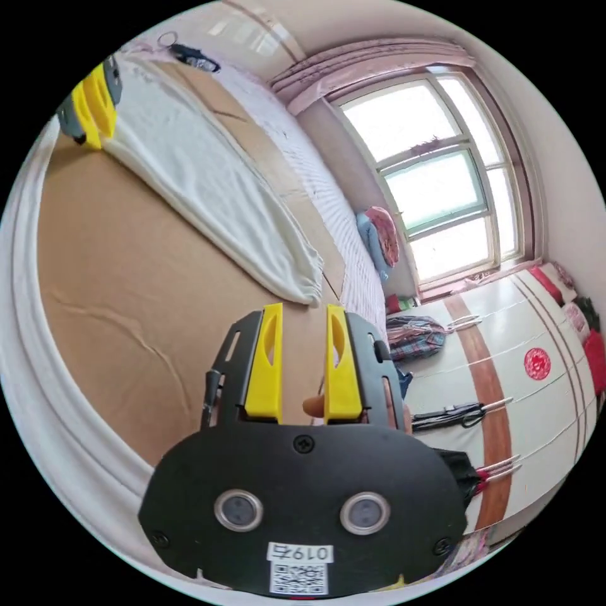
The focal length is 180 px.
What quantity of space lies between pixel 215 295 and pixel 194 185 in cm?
18.3

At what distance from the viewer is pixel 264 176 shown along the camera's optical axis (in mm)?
401

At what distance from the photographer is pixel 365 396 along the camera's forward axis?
0.064m

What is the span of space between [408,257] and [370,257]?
1.008 m

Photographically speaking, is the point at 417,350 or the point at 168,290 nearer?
the point at 168,290

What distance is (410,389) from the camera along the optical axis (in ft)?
4.885

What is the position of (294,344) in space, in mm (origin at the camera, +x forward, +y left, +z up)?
(312, 20, -67)

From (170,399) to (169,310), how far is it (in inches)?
3.44

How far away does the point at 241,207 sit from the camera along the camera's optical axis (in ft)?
0.940

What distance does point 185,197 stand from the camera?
189 millimetres

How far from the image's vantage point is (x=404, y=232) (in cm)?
210.3

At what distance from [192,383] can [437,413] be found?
6.039 feet

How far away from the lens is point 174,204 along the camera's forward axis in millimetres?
173

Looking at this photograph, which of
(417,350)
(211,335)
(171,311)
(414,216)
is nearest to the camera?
(171,311)

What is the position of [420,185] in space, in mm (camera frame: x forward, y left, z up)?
(1795, -1571, 1662)

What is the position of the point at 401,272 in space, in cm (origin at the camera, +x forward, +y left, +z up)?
(238.7, -142.8, 50.6)

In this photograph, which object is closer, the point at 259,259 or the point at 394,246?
the point at 259,259

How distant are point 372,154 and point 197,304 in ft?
8.563

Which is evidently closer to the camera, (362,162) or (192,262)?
(192,262)

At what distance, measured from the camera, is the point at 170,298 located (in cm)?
15.2

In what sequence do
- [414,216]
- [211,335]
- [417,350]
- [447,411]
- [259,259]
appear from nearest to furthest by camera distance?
[211,335] → [259,259] → [447,411] → [417,350] → [414,216]

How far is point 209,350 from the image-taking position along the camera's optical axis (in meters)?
0.175

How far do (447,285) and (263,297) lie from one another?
3243 mm
